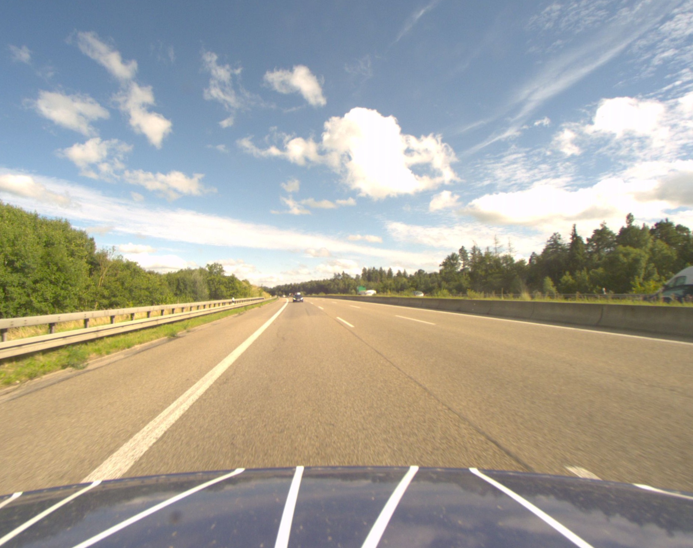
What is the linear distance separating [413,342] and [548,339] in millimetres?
4126

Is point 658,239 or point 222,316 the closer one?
point 222,316

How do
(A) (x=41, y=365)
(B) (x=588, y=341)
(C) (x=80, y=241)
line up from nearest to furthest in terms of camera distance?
1. (A) (x=41, y=365)
2. (B) (x=588, y=341)
3. (C) (x=80, y=241)

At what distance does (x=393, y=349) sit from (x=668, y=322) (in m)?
8.28

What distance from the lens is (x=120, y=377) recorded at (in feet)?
21.2

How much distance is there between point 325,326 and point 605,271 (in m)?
88.1

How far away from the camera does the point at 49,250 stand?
75.9ft

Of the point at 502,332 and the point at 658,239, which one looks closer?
the point at 502,332

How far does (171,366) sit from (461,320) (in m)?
14.1

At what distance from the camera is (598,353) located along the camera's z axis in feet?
28.8

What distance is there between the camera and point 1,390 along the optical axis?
494cm

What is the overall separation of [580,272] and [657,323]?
87.5 m

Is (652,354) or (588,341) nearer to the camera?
(652,354)

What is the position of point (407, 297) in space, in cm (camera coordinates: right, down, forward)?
(580, 245, 3494)

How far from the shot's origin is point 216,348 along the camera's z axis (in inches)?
392

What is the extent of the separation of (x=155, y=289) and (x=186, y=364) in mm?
40115

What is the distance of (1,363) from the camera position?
17.6 feet

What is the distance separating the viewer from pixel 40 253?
23.8 m

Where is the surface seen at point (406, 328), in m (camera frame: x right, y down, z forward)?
(2.36, 2.31, 14.52)

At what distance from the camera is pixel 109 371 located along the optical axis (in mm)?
6919

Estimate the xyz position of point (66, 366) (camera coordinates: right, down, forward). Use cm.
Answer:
(-630, 205, 664)

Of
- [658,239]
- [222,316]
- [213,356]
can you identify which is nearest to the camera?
[213,356]

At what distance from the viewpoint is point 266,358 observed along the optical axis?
842cm
